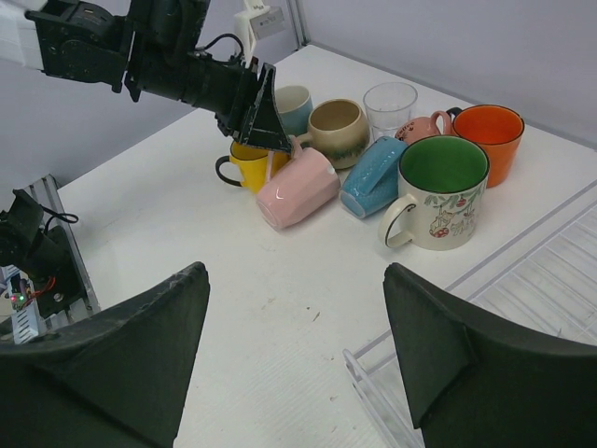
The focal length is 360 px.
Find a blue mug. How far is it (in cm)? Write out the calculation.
Position in the image: (369, 189)
Edge pixels: (352, 214), (403, 142)
Size in the image = √((403 − 352)² + (214 − 142)²) = 88 px
Real size ≈ 12.0 cm
Distance = focal length × real size / size in the image = 360 × 12.0 / 88 = 49.1 cm
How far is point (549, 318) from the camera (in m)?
0.393
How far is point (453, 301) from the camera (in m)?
0.101
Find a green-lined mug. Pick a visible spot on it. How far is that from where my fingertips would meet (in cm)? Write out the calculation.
Where the fingertips would meet: pixel (296, 269), depth ≈ 14.9 cm
Green-lined mug: pixel (442, 168), depth ≈ 47.2 cm
Forward = object depth − fingertip depth = 47.2 − 14.9 = 32.3 cm
Right of the fingertips ≈ 18.8 cm
Down from the fingertips ≈ -9.3 cm
Distance = √(forward² + right² + down²) = √(32.3² + 18.8² + (-9.3)²) = 38.5 cm
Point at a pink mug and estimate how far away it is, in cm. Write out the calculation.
Position in the image: (420, 128)
Edge pixels: (396, 134), (450, 121)
Size in the image = √((450 − 396)² + (134 − 121)²) = 56 px
Real size ≈ 8.0 cm
Distance = focal length × real size / size in the image = 360 × 8.0 / 56 = 51.4 cm
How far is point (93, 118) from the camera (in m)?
0.814
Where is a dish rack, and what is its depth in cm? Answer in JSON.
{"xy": [542, 288], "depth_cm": 41.5}
